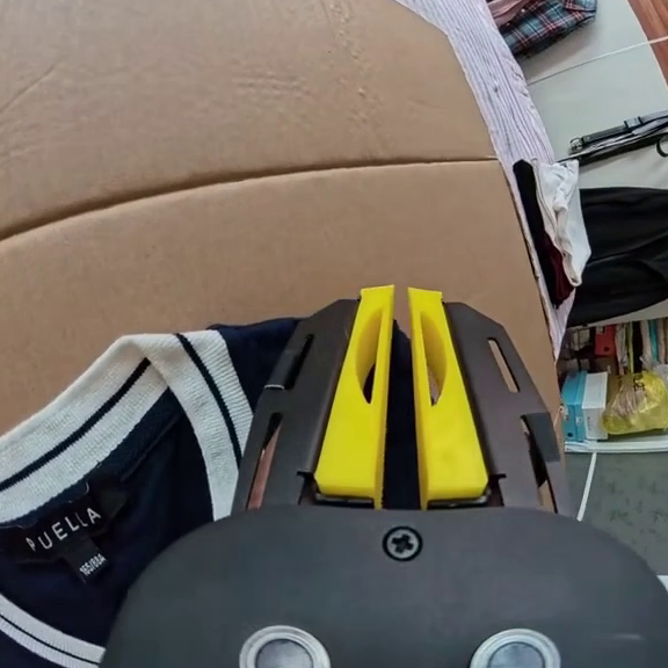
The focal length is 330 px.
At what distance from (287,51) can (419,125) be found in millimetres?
223

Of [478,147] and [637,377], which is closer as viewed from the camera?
[478,147]

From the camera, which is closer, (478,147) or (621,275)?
(478,147)

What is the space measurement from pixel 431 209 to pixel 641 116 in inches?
86.57

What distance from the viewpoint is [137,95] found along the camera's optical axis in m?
0.167

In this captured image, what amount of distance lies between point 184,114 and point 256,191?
81 millimetres

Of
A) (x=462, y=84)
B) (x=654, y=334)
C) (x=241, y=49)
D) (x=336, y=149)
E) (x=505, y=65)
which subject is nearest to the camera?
(x=241, y=49)

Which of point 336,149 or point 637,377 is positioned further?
point 637,377

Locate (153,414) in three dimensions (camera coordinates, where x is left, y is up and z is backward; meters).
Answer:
(0.105, -0.048, -0.175)

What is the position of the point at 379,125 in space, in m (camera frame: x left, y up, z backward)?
(-0.046, 0.241, -0.327)

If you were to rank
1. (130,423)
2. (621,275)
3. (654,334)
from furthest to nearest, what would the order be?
(654,334) > (621,275) > (130,423)

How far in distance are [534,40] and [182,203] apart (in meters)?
2.380

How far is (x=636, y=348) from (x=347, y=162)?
2.935 m

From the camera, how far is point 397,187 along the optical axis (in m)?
0.341

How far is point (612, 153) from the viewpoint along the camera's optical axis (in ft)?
4.418

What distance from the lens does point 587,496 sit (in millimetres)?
1716

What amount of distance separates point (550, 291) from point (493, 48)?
3.093ft

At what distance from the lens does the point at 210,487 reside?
0.191m

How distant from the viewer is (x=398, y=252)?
1.100 ft

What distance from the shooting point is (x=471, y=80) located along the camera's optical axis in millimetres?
597

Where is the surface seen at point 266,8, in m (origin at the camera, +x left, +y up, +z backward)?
(0.087, 0.316, -0.221)

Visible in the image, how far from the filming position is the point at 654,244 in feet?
4.224

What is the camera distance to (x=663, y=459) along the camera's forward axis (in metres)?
1.467
